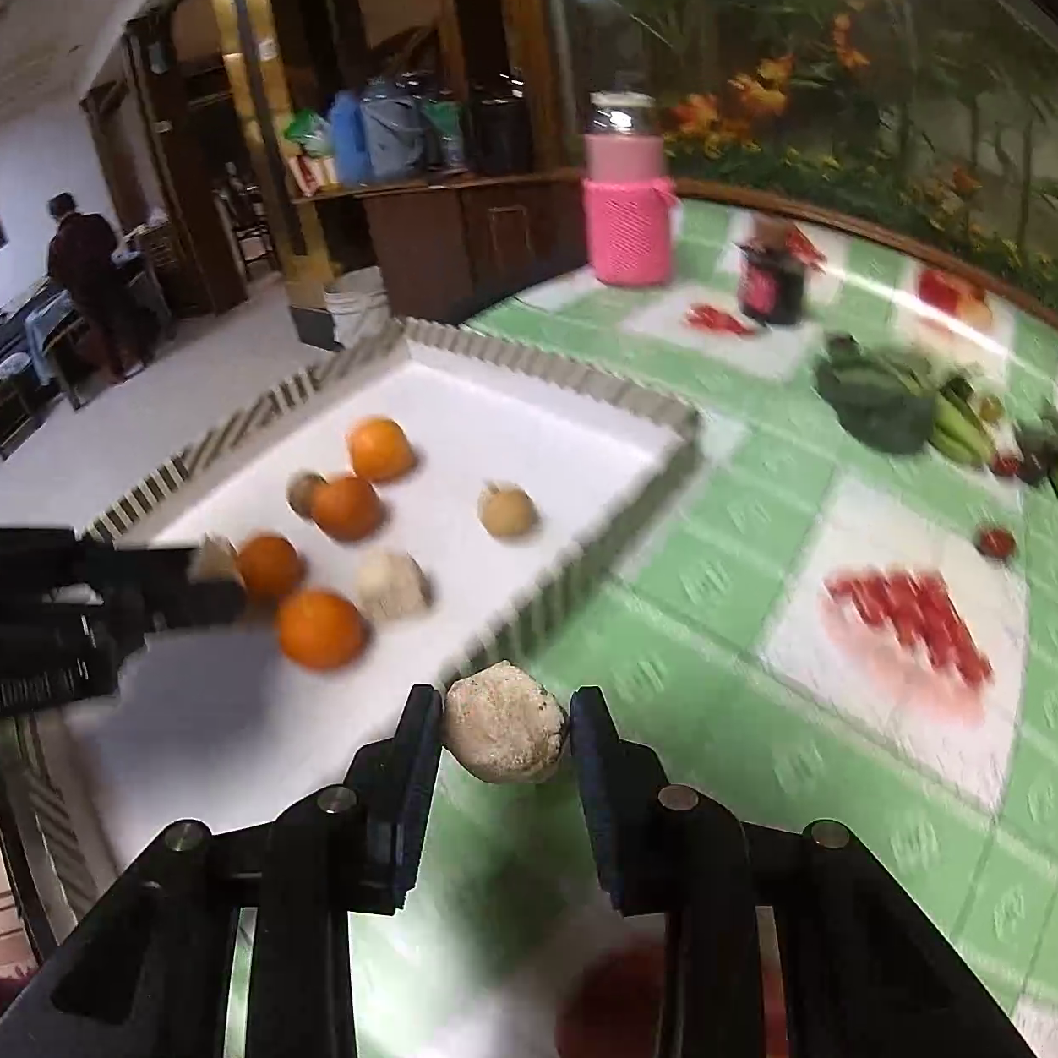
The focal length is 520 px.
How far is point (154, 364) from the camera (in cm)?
255.9
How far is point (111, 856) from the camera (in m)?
0.143
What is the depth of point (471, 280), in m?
1.351
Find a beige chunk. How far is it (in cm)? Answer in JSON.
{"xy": [504, 727], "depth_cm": 11.5}
